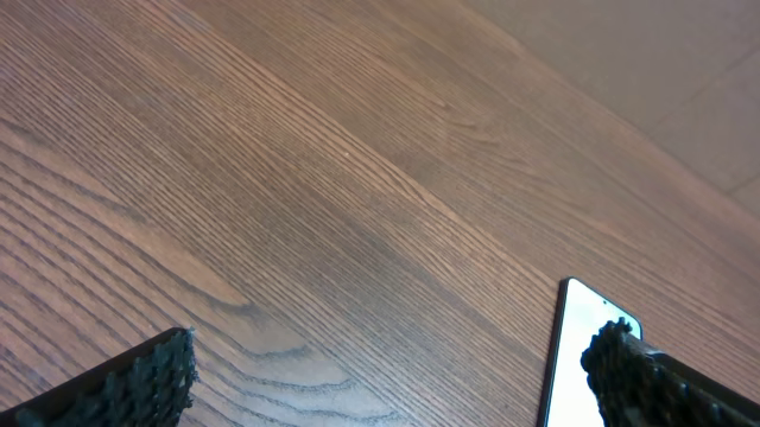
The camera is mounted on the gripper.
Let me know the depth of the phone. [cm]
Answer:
Around 7.1cm.
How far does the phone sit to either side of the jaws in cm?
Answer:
3.6cm to the right.
